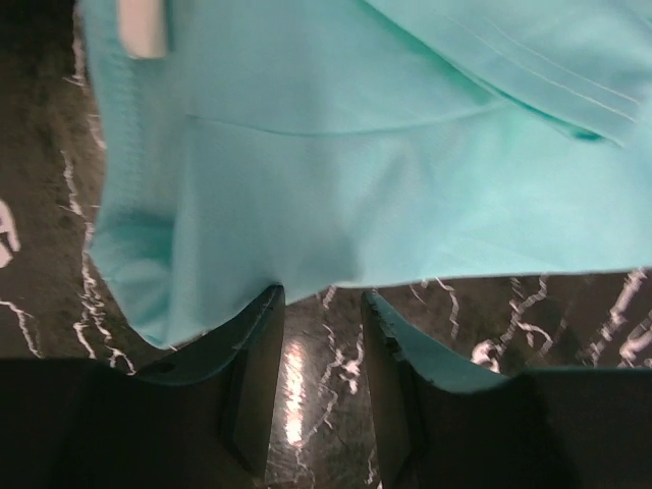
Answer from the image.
> From the wrist camera view, is the white tag on the gripper's left side?
Yes
> Do you know how far the fingertips are from the teal fabric at [311, 145]? Round it.
6cm
> Distance from the jaw tips to the white tag along the approach axis? Round it.
5cm
